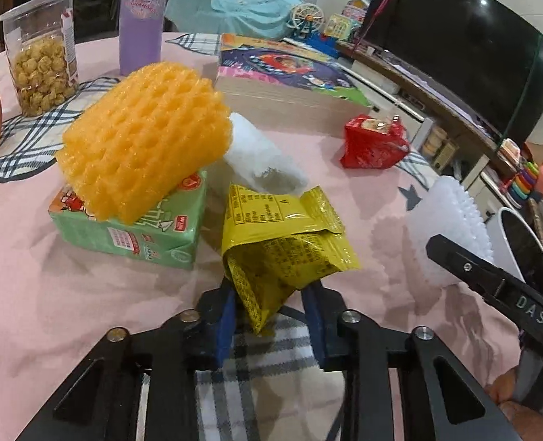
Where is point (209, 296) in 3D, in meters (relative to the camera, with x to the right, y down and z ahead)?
(-0.025, 0.031, 0.094)

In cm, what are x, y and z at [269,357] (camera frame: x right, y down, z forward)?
(-0.1, 6.7, 10.9)

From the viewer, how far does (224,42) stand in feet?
0.850

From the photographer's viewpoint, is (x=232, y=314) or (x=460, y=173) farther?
(x=460, y=173)

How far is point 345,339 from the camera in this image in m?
0.073

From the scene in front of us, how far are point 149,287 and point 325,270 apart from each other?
0.087 metres

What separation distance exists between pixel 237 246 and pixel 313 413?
0.091 m

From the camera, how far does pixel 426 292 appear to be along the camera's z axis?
155 mm

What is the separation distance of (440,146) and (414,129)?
0.571 ft

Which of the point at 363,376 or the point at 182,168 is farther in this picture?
the point at 182,168

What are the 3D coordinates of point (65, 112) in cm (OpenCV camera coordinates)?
(-22.1, -11.3, 17.9)

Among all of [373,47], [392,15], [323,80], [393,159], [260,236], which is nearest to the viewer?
[260,236]

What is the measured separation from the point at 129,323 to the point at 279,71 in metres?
0.261

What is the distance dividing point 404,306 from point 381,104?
4.312ft

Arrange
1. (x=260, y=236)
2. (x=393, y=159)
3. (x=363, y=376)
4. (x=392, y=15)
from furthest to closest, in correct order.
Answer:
(x=392, y=15), (x=393, y=159), (x=260, y=236), (x=363, y=376)

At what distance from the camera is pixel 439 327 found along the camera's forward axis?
0.138 m

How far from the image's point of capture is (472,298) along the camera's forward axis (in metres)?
0.160

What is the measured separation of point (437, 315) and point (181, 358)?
173 mm

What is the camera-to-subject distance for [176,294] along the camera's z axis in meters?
0.116

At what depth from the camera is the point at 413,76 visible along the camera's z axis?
103.4cm

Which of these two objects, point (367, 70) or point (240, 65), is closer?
point (240, 65)

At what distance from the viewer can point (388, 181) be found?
8.94 inches

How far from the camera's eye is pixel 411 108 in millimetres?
1060
